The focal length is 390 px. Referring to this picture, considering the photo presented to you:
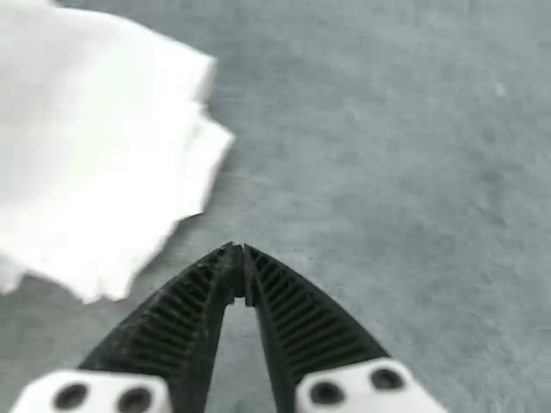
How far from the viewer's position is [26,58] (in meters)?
0.22

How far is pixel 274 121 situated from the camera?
0.24 meters

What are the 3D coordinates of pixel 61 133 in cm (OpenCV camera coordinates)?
(-12.0, -3.9, 22.5)

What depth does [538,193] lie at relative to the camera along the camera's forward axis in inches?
10.62

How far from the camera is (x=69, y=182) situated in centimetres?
23.1

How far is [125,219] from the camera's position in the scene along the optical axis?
0.24 metres

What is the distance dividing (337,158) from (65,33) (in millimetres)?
173

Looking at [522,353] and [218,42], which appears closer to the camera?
[218,42]

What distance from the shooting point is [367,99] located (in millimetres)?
245

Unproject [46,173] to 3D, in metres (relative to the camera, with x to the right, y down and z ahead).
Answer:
(-0.130, -0.016, 0.228)

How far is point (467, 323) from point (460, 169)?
0.11 meters

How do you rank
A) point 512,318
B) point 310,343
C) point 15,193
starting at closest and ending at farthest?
point 310,343 < point 15,193 < point 512,318

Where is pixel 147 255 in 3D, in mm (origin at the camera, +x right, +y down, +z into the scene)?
(-77, 34, 245)

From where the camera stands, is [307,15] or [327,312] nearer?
[327,312]

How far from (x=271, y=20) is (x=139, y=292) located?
7.34 inches

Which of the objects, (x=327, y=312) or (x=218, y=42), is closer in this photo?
(x=327, y=312)

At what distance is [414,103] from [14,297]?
0.28m

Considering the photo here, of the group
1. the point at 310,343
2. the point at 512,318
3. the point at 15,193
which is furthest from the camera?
the point at 512,318

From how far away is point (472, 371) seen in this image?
29.2cm

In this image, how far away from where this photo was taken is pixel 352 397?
72mm

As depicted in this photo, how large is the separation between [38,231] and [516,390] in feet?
1.18

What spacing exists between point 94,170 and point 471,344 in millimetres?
285

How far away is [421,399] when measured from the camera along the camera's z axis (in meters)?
0.07
